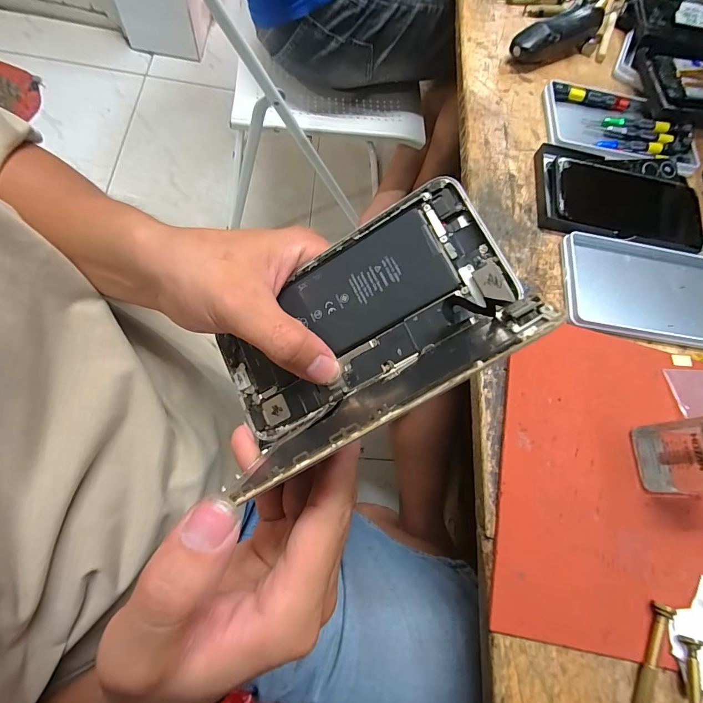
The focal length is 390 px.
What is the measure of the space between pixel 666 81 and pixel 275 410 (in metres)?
0.59

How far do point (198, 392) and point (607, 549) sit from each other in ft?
1.12

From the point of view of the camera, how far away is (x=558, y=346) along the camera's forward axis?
0.34 m

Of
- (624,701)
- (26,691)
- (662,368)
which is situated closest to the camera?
(26,691)

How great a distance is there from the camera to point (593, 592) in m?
0.29

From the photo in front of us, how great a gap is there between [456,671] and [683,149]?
60.3 cm

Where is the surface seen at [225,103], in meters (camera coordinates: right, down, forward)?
(-0.404, -0.793, 1.255)

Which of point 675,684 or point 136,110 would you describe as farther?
point 136,110

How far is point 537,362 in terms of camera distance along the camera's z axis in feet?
1.11

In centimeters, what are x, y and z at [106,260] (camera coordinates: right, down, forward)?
(-15.3, -5.7, 24.4)

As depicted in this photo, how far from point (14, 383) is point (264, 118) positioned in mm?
702

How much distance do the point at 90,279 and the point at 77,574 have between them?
184mm

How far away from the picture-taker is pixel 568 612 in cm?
28.1

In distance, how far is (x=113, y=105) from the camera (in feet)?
3.90

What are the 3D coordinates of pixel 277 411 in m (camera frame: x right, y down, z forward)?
(-0.041, 0.033, 0.219)

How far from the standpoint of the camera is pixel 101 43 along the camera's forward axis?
125.3 cm

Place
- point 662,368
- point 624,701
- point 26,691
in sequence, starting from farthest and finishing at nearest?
point 662,368 > point 624,701 > point 26,691

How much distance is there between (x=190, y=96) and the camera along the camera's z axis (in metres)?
1.27

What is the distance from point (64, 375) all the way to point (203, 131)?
1.23m

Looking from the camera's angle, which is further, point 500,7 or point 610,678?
point 500,7

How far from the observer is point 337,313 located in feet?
0.69

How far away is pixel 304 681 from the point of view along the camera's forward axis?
34.5 centimetres
